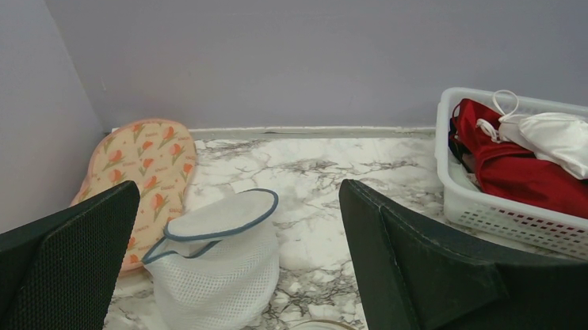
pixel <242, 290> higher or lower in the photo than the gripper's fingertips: Lower
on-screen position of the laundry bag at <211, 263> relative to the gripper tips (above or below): Below
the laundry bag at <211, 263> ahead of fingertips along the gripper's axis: 7.5 centimeters
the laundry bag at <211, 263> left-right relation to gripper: Left
